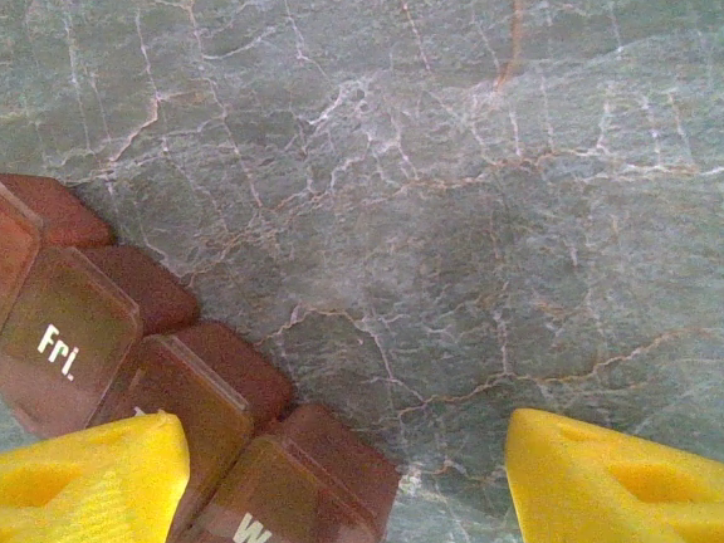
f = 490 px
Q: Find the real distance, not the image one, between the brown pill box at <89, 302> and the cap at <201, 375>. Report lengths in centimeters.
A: 2.8 cm
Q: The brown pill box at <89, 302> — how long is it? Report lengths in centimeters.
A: 4.2 cm
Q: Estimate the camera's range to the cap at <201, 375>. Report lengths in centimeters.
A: 9.2 cm
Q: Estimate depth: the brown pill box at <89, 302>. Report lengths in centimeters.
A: 9.7 cm
